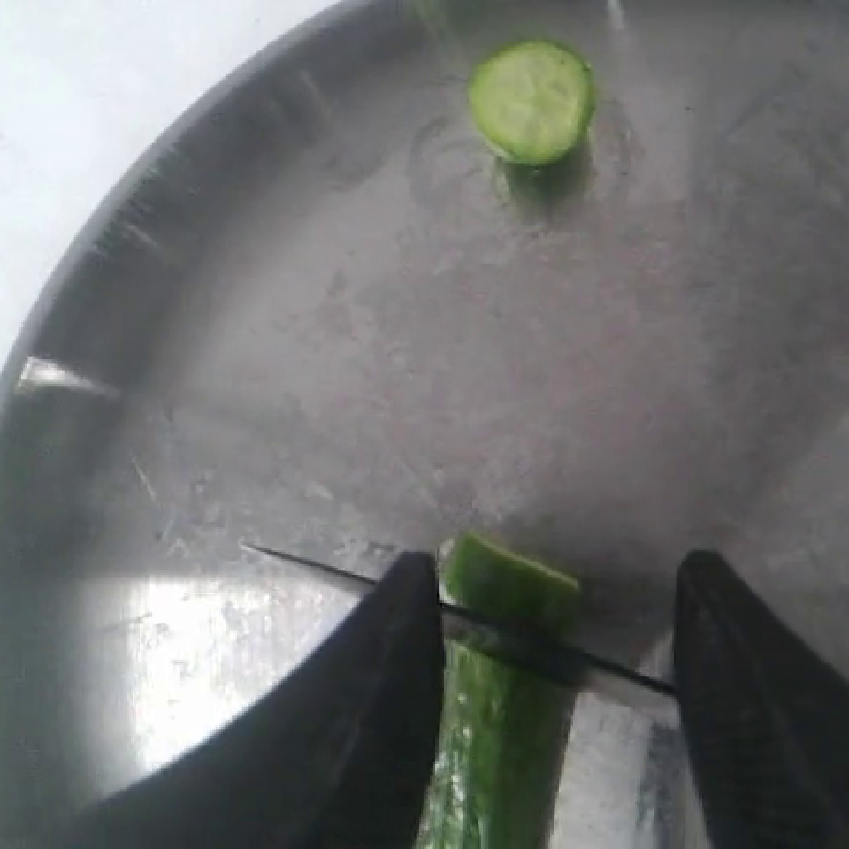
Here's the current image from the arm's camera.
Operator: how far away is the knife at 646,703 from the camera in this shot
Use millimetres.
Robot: ~154mm
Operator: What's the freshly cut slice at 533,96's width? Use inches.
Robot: ~0.9in
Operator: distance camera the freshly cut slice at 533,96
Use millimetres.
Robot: ~160mm
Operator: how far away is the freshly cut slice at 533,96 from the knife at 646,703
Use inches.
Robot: ~4.4in
